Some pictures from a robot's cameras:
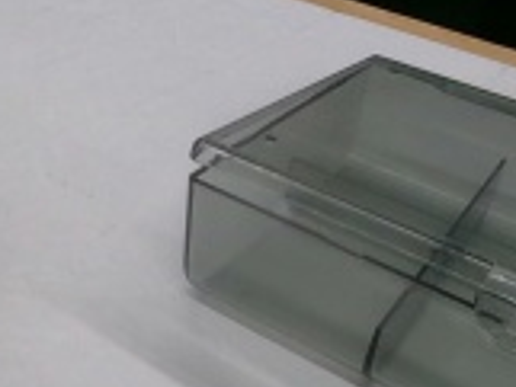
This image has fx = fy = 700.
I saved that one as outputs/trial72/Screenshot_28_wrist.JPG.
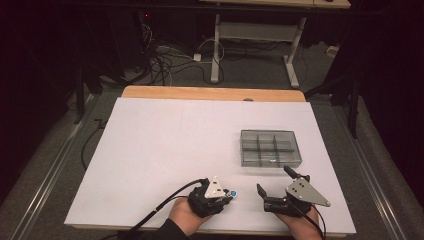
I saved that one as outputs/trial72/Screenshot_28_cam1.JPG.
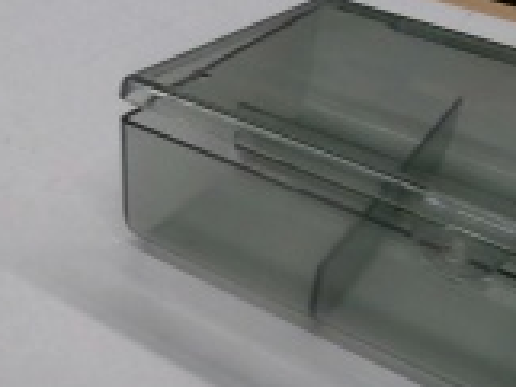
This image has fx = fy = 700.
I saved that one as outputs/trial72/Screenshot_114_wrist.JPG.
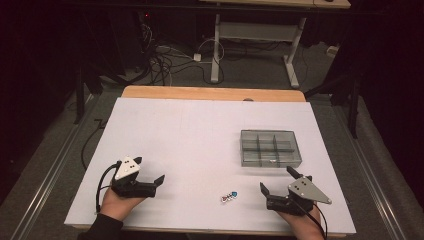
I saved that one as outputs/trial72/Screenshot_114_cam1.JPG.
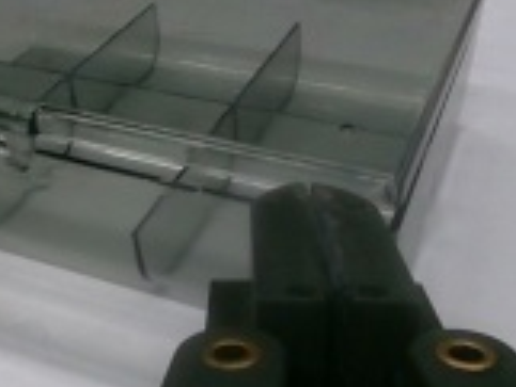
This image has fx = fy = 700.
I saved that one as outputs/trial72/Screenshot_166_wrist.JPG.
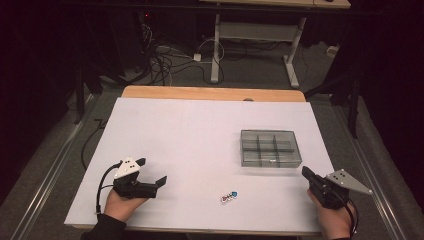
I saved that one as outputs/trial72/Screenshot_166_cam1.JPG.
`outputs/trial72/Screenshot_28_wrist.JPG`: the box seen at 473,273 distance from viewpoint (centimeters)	15
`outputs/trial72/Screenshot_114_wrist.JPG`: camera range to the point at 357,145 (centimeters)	28
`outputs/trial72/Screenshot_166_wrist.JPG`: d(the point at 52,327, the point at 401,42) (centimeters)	14
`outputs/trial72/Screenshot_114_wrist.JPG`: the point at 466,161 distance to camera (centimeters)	26
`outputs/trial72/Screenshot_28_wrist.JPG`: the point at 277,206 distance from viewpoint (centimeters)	18
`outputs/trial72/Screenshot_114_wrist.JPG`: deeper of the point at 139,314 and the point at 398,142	point at 398,142
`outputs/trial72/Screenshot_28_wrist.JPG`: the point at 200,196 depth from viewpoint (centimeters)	19
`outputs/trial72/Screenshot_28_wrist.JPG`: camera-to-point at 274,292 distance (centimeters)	19
